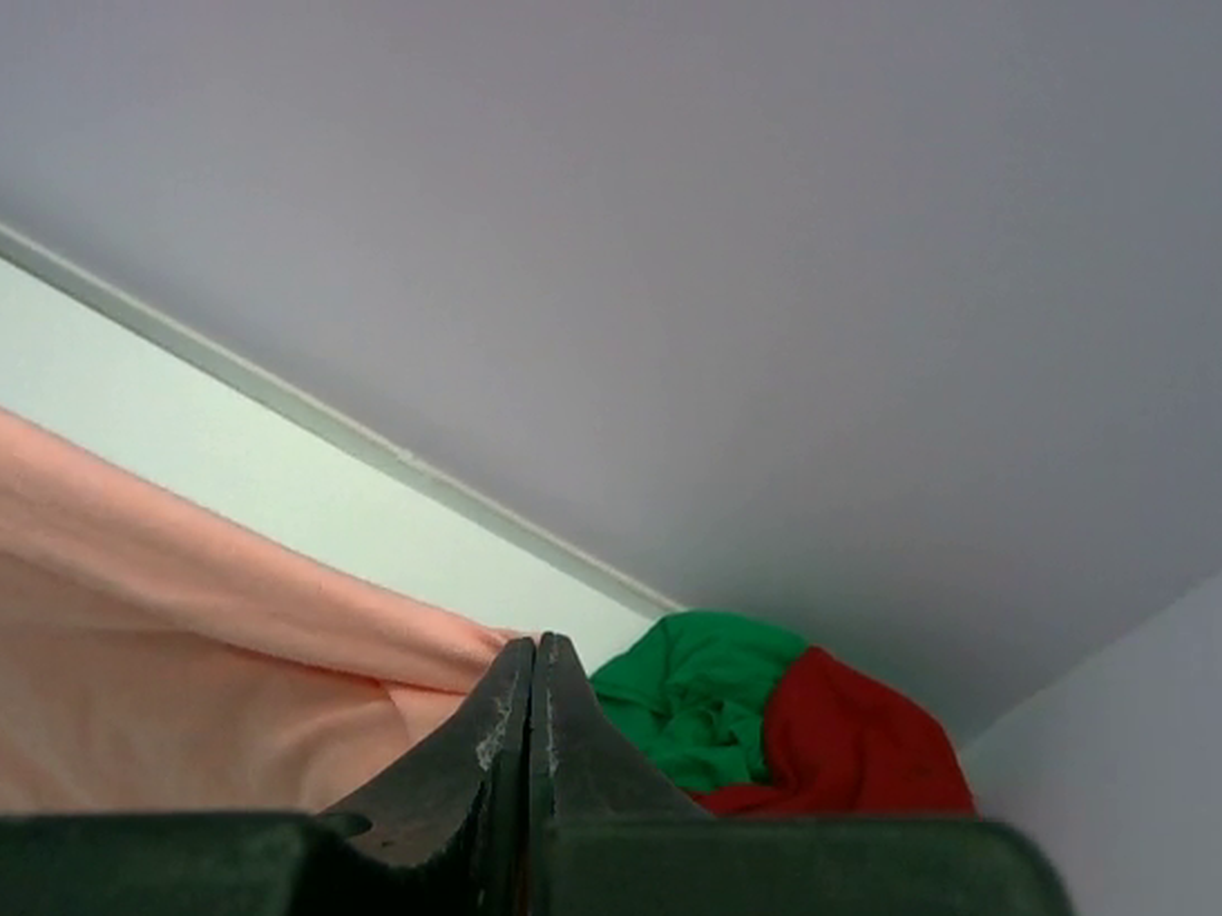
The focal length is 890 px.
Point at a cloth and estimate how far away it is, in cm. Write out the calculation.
Pixel: (689, 691)
Opposite edges: (601, 669), (762, 716)
Size in the image = √((762 − 601)² + (716 − 669)²) = 168 px
Real size ≈ 13.3 cm
Depth = focal length × real size ÷ size in the image = 890 × 13.3 ÷ 168 = 70.5 cm
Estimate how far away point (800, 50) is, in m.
0.454
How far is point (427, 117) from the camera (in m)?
0.567
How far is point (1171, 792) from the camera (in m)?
0.506
